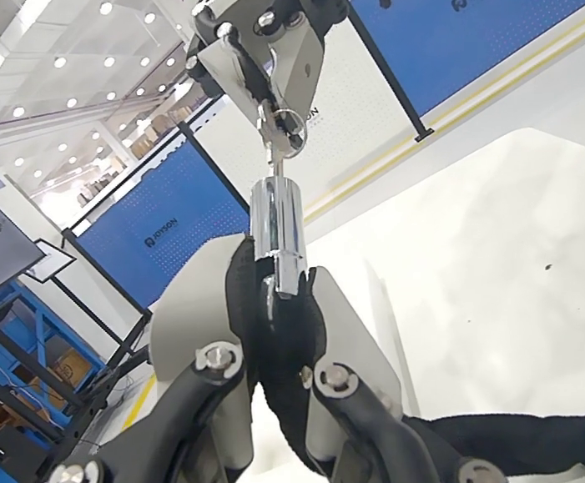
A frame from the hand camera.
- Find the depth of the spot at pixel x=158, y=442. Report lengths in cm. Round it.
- The depth is 7 cm.
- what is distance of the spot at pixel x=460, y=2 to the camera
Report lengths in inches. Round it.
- Around 105 in.
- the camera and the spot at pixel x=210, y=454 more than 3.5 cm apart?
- Yes.
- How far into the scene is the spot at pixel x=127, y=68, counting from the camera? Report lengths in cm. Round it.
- It's about 550 cm away.
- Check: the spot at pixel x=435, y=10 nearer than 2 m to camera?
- No.
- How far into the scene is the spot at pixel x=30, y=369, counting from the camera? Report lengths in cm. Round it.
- The spot at pixel x=30, y=369 sits about 228 cm away.
